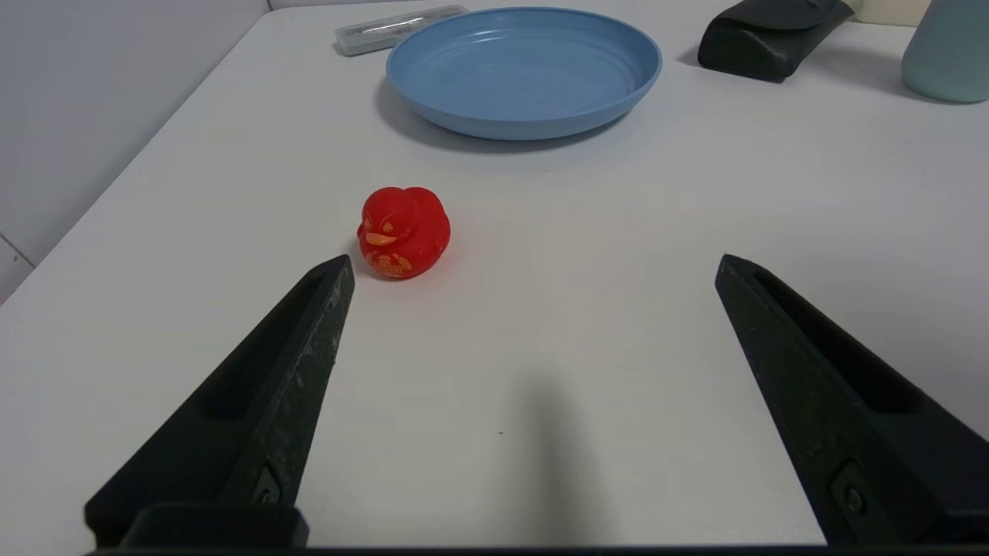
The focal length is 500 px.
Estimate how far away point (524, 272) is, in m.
0.247
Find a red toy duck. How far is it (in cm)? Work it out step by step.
Position in the image: (403, 232)
Edges: (357, 233), (450, 233)
Size in the image = 450 - 357 = 93 px
Real size: about 4.4 cm
Distance from the camera = focal length * real size / size in the image = 500 * 4.4 / 93 = 23.7 cm
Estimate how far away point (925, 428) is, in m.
0.072
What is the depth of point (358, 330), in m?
0.227
